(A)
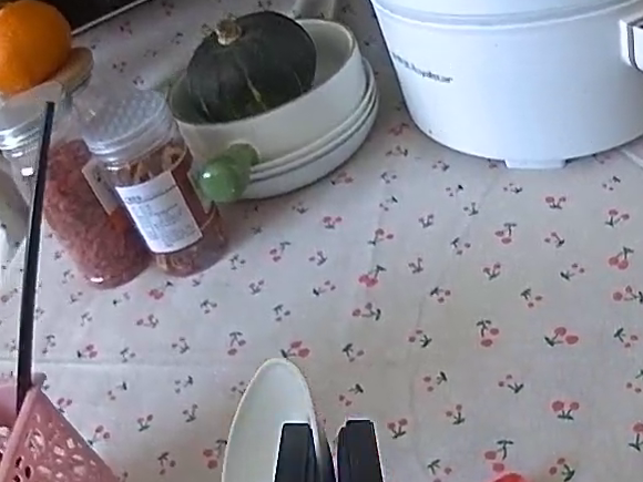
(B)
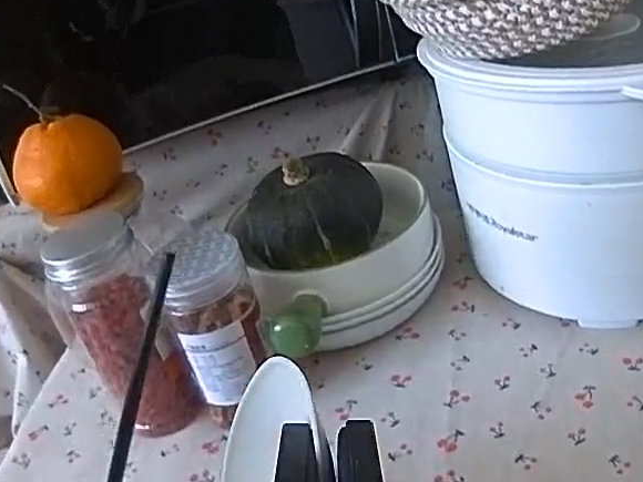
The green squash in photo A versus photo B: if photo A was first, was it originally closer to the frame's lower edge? No.
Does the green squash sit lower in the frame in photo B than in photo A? Yes.
